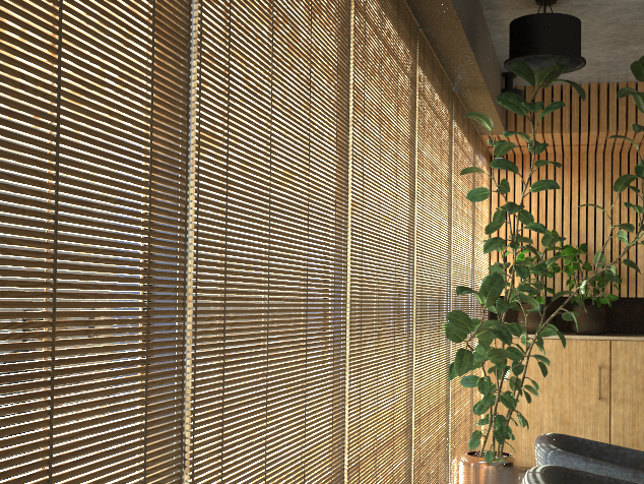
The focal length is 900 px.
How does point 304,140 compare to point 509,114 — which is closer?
point 304,140

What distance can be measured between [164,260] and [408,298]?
9.44 feet

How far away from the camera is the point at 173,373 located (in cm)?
199

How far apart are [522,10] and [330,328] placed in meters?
3.53

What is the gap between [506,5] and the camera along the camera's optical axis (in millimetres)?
5856

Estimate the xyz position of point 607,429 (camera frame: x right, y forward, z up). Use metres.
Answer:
(2.62, 8.03, -1.72)

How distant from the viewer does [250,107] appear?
248 cm

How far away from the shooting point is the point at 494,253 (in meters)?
9.02

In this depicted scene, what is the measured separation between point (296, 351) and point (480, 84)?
152 inches

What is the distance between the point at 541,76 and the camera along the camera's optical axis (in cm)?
562

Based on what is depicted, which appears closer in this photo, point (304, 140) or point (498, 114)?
point (304, 140)

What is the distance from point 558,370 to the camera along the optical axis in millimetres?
8183

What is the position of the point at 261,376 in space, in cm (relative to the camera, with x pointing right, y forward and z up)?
(-17, 253, -38)

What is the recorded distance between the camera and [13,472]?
144 cm

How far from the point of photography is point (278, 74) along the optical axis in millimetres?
2693

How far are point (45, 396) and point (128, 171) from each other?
1.61 ft

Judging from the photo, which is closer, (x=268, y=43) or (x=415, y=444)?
(x=268, y=43)

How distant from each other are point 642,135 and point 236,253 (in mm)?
6340

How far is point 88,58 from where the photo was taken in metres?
1.67

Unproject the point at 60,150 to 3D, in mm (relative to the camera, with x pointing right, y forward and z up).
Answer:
(-442, 1581, 153)

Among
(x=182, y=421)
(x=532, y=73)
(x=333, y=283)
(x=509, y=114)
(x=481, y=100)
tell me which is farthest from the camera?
(x=509, y=114)

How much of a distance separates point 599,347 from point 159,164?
6.90m

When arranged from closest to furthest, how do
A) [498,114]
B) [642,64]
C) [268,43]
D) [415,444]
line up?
1. [268,43]
2. [415,444]
3. [642,64]
4. [498,114]
